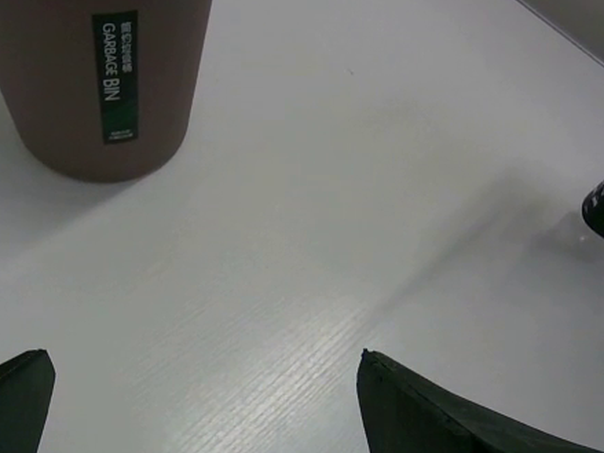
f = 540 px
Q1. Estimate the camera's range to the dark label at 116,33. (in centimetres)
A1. 33.2

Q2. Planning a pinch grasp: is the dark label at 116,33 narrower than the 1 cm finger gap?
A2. No

